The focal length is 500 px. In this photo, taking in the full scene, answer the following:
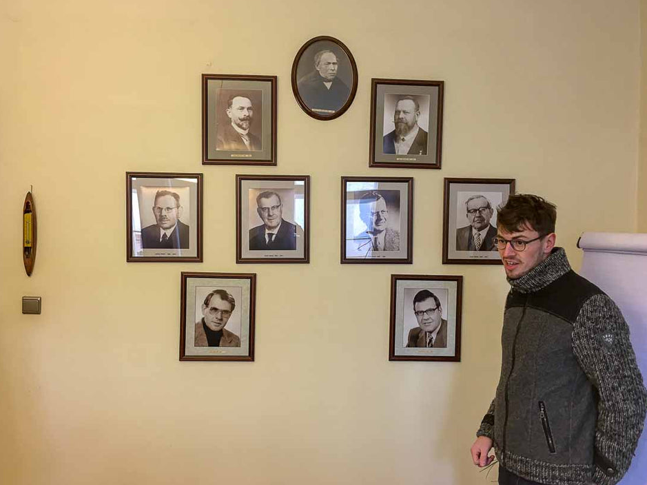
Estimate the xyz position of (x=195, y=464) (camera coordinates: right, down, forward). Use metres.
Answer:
(-0.54, 0.94, 2.11)

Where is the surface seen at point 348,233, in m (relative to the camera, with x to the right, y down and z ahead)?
(0.11, -0.04, 2.14)

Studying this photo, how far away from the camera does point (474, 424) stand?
219 centimetres

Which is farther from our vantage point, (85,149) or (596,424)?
(85,149)

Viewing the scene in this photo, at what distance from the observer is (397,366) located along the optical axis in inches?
85.2

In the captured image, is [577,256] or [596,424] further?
[577,256]

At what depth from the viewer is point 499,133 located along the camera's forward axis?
219cm

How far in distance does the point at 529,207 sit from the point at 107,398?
180 centimetres

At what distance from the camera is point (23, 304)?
6.73 feet

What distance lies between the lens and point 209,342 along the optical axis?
2103mm

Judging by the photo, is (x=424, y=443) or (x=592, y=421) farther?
(x=424, y=443)

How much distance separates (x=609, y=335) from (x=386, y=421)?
42.6 inches

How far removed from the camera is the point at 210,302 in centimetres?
210

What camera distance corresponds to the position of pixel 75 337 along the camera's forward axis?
2.08 meters

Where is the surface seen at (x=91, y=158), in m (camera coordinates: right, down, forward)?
(-0.96, -0.35, 2.08)

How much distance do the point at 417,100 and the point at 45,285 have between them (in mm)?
1739

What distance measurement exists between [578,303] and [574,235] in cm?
93

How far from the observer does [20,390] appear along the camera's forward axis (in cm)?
207

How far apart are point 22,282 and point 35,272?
0.07 m

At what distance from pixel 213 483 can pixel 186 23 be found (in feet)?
6.34

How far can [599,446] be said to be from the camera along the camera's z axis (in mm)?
1372
